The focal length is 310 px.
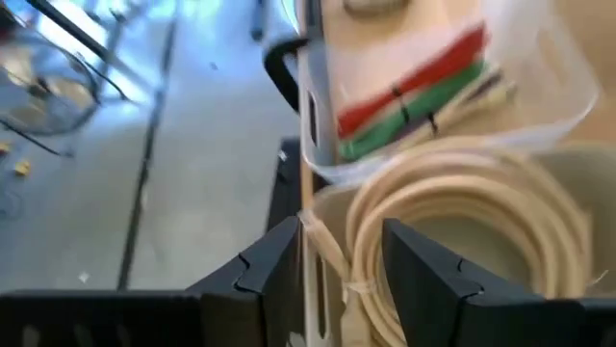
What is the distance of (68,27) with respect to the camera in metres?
2.200

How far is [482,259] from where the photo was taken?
23.8cm

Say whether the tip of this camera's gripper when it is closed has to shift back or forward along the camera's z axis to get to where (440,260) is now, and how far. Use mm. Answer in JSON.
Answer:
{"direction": "back", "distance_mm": 37}

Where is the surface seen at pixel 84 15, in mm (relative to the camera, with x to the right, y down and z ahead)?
(-2072, -1468, 2816)

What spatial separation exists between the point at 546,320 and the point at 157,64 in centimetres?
249.8

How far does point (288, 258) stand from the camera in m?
0.081

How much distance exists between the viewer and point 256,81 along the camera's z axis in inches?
66.66

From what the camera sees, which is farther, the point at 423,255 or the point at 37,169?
the point at 37,169

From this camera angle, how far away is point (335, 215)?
22.6 cm

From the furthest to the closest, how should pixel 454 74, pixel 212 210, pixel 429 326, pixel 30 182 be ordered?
pixel 30 182 → pixel 212 210 → pixel 454 74 → pixel 429 326

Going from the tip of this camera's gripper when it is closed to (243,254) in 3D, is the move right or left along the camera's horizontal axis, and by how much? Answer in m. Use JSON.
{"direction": "left", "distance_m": 0.026}

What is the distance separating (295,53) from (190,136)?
1469 millimetres

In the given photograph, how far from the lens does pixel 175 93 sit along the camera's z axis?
191.7 centimetres

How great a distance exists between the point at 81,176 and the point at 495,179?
2313 millimetres

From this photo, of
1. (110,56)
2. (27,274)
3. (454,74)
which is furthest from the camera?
(110,56)

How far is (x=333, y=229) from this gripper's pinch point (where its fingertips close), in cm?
12.0

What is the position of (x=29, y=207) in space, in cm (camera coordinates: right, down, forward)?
(-181.4, 19.9, 198.5)

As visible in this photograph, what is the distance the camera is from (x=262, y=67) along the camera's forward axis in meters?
1.719

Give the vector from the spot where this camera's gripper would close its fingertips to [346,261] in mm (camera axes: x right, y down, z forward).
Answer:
(14, 40, 108)

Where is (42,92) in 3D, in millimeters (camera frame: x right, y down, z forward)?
(-1611, -509, 1852)

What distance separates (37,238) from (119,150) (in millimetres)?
700

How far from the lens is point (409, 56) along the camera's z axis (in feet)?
1.161

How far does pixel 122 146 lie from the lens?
6.199 feet

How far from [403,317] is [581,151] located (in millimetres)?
177

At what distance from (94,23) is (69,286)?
2321 mm

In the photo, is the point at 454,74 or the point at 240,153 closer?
the point at 454,74
